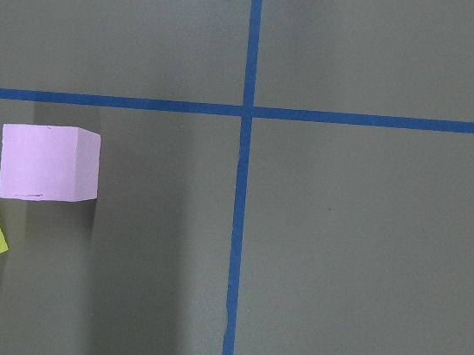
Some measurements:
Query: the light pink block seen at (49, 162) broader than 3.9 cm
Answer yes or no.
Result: Yes
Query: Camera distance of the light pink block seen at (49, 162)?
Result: Measured from the camera, the light pink block seen at (49, 162) is 32 cm away.
